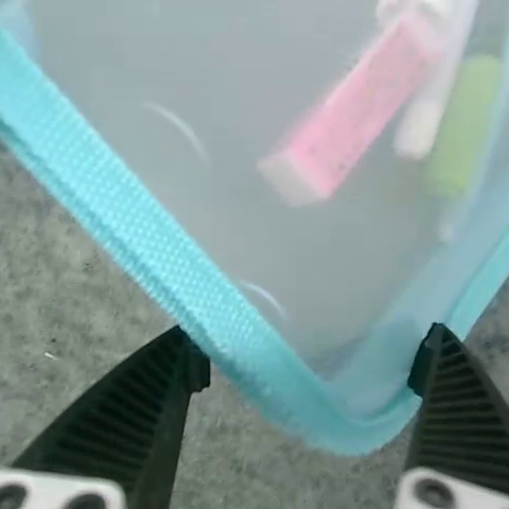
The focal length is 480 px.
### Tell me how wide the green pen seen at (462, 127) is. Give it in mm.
Approx. 17 millimetres.

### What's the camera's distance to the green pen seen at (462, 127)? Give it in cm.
Approx. 16.9 centimetres.

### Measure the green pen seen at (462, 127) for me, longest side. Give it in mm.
Approx. 50 millimetres.

